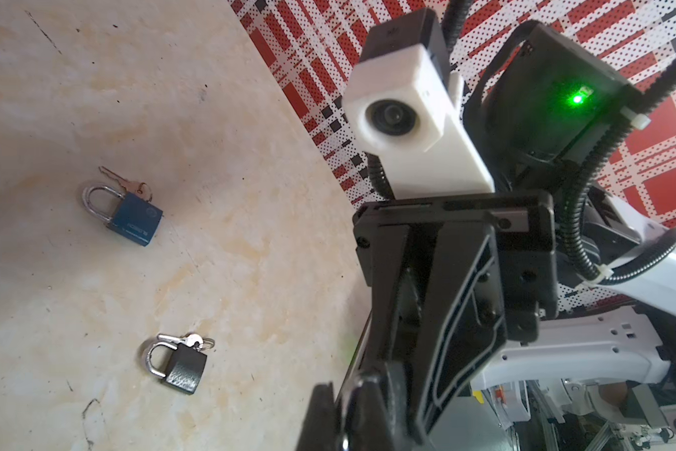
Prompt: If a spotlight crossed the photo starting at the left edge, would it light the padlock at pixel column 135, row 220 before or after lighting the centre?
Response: Before.

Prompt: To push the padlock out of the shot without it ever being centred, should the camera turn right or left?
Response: Right.

